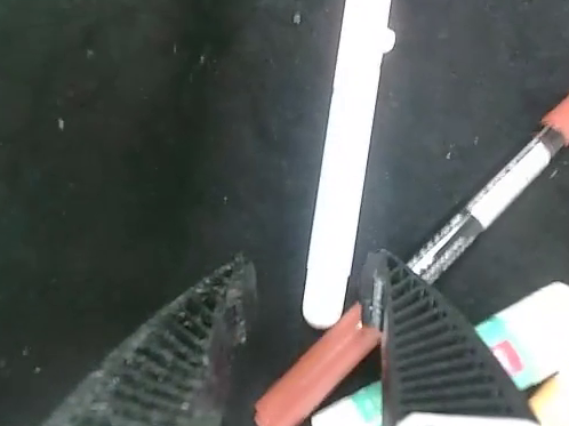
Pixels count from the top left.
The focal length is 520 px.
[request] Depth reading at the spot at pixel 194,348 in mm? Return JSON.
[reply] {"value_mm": 101}
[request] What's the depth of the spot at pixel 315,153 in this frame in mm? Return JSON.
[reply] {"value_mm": 148}
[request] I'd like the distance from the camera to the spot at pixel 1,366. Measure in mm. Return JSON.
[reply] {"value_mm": 142}
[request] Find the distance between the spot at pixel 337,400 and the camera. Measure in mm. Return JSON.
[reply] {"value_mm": 148}
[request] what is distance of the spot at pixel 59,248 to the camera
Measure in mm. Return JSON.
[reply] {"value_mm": 142}
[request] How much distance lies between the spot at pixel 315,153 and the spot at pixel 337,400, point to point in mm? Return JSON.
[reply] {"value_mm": 70}
